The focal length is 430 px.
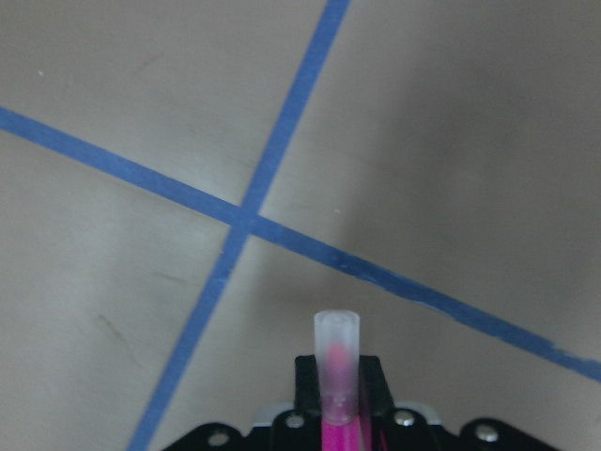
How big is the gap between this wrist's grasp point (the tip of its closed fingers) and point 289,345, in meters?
0.061

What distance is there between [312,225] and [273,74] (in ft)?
0.238

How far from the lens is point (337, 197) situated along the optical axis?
20.9 cm

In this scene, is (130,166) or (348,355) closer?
(348,355)

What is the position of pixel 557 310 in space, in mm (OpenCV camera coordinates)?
(130, 44, 223)

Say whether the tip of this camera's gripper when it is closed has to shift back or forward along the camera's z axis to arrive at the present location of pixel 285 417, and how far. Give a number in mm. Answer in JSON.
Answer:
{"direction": "back", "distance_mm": 46}

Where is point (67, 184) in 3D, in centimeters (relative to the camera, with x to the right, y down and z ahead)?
(-11.1, -1.9, 20.3)

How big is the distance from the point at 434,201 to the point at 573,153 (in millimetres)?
72

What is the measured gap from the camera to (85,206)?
0.205 m

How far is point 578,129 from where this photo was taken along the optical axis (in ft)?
0.690

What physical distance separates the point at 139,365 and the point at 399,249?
141 millimetres

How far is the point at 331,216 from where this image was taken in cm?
21.0

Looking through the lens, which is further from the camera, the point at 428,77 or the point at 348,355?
the point at 428,77

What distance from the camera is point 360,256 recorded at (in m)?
0.214

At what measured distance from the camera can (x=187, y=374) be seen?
0.218 m

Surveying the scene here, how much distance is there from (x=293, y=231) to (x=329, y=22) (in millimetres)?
98

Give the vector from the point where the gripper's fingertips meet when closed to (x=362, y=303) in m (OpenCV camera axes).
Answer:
(0.017, -0.019, 0.056)

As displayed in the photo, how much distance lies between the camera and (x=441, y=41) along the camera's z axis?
0.661ft

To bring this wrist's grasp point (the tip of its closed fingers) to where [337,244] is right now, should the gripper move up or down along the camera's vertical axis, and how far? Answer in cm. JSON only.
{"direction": "up", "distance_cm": 4.9}

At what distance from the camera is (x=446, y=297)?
8.60 inches

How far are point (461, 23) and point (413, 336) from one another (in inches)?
6.01

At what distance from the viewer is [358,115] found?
8.04 inches

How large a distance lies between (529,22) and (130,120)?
19.1cm

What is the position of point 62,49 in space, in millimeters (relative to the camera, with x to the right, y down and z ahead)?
(-109, -79, 195)
